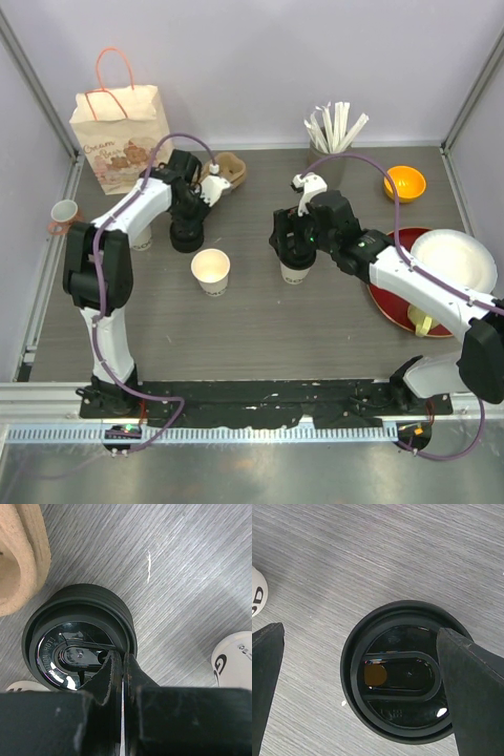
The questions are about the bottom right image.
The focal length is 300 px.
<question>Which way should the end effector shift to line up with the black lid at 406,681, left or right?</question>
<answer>Should be right.</answer>
